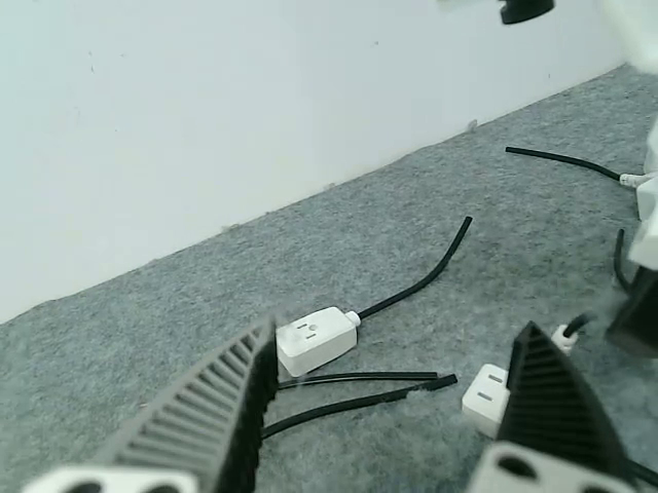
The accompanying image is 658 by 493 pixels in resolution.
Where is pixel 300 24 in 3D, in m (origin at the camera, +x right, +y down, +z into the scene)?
(-0.024, -0.206, 0.431)

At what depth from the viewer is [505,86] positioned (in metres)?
0.55

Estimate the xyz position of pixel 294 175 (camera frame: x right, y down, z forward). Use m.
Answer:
(-0.034, -0.076, 0.491)

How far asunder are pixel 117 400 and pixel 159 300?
11.0cm

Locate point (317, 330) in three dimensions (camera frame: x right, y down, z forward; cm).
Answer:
(-0.6, 5.4, 29.7)

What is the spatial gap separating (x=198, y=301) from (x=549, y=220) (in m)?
0.29

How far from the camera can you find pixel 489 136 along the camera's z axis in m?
0.51

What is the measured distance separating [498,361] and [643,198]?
17.2 cm

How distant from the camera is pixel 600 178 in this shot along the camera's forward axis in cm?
38.8

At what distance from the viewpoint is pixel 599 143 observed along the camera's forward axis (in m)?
0.43

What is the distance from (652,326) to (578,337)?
0.15 meters

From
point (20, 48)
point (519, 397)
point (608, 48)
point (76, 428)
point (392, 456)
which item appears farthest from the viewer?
point (608, 48)

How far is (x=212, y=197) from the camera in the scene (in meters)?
0.47

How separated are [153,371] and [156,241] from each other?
0.16 metres

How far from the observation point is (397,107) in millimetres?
508

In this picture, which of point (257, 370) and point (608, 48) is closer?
point (257, 370)

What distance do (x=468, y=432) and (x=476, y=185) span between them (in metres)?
0.26

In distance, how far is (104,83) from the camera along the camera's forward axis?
15.31 inches

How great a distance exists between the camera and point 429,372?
0.886ft

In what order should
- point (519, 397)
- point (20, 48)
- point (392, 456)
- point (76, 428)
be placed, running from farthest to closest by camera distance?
point (20, 48) > point (76, 428) > point (392, 456) > point (519, 397)

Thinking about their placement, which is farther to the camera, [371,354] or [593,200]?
[593,200]

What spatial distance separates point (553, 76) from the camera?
0.58 metres

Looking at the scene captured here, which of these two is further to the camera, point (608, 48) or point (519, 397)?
point (608, 48)
